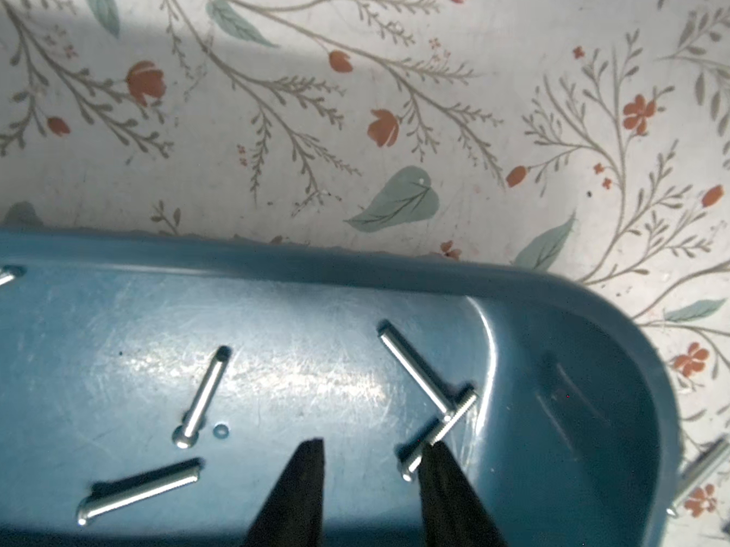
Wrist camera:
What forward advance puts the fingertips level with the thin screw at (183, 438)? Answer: 0.031 m
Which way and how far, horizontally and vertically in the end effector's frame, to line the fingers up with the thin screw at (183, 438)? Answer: 0.074 m left; 0.033 m down
